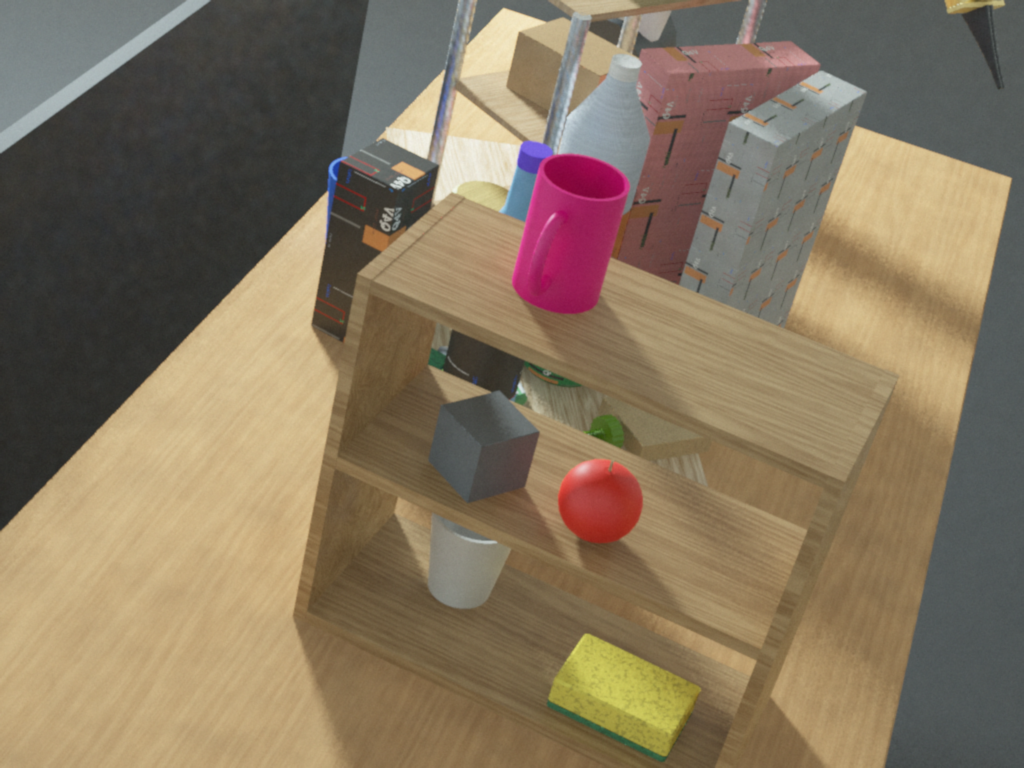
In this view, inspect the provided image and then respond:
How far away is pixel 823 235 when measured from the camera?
7.550ft

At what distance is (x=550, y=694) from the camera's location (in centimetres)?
149.8

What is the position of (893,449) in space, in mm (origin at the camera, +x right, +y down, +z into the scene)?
(402, 69, 1942)

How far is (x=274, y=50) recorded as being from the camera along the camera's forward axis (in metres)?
2.419

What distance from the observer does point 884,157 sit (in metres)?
2.524

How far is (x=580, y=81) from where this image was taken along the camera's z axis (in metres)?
1.995

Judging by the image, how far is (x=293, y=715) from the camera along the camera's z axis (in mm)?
1456

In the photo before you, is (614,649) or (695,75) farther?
(695,75)

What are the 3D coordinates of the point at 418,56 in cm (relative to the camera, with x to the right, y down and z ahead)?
(-21.8, -76.3, 429.9)

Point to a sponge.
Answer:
(623, 697)

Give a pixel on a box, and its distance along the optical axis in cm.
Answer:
[368,222], 180.6 cm

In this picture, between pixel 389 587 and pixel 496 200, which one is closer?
pixel 389 587

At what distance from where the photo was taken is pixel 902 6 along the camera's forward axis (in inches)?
205.56

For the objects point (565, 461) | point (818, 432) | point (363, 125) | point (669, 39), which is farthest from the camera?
point (363, 125)

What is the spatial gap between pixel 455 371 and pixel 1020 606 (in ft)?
5.311

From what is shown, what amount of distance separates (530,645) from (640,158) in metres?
0.561

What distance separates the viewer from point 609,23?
2329mm

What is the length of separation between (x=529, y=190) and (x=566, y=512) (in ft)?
1.272

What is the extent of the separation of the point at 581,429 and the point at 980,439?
1.799m
